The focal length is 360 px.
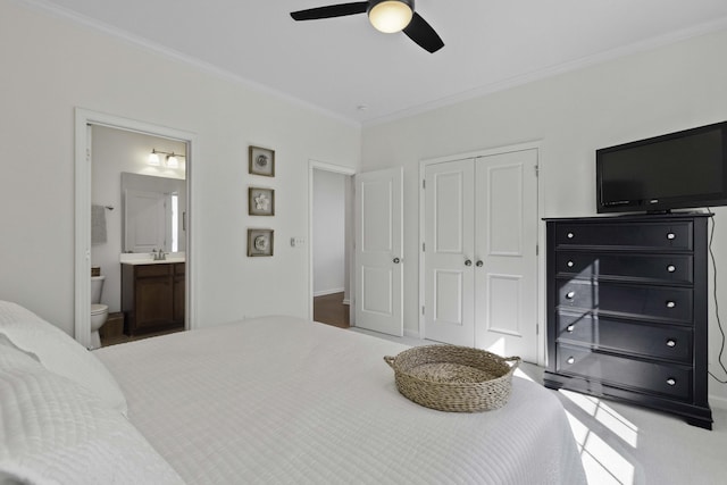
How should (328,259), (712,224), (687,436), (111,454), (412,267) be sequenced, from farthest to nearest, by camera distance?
(328,259), (412,267), (712,224), (687,436), (111,454)

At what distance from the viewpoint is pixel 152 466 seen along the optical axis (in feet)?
1.96

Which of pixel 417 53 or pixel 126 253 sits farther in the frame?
pixel 126 253

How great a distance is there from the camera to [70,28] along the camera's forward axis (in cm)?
248

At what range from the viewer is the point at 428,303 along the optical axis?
4086 millimetres

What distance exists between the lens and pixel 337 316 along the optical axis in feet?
17.3

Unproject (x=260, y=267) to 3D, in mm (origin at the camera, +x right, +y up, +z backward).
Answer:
(-1053, -256, -3639)

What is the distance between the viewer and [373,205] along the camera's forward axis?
4.48m

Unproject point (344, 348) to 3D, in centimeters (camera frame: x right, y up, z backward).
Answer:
(-9, -51, -172)

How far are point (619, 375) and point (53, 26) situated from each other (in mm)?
4523

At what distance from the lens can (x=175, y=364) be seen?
150 centimetres

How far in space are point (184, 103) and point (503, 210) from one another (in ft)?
10.1

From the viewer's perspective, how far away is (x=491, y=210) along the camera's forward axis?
357cm

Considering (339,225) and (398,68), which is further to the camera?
(339,225)

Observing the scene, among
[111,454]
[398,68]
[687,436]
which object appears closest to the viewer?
[111,454]

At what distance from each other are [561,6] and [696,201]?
153 centimetres

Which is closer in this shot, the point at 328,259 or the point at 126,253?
the point at 126,253

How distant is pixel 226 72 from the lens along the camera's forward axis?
3293mm

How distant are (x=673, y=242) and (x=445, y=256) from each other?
1.98 metres

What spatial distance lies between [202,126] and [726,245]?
4164 mm

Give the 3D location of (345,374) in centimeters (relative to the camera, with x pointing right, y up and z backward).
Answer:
(-7, -52, -140)

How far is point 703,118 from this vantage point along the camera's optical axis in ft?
8.38

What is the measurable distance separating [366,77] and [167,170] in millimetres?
3108
